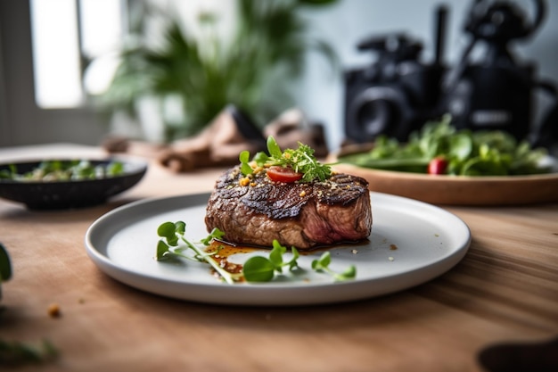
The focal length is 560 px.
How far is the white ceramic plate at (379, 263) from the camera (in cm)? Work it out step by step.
Edge pixels: (84, 246), (470, 246)
True size: about 21.7 cm
Size in pixels = 470 - 84 = 386 px
Distance from the camera = focal length * true size / size in pixels = 560 * 21.7 / 386 = 31.5 cm
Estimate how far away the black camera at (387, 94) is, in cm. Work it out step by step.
Edge pixels: (401, 32), (401, 141)
True size: about 19.3 cm
Size in pixels = 141 - 32 = 109 px
Distance from the camera = focal length * true size / size in pixels = 560 * 19.3 / 109 = 99.2 cm
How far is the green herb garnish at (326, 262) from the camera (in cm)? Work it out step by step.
Edge pixels: (315, 259), (353, 278)
True size: about 2.2 cm
Size in pixels = sqrt((353 - 315)^2 + (278 - 259)^2) = 42 px
Distance from the camera = focal length * true size / size in pixels = 560 * 2.2 / 42 = 29.3 cm
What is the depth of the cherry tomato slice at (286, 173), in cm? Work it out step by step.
Edge pixels: (266, 173), (302, 176)
True size: about 2.4 cm
Size in pixels = sqrt((302 - 266)^2 + (176 - 173)^2) = 36 px
Distance from the camera = focal length * true size / size in pixels = 560 * 2.4 / 36 = 37.3 cm
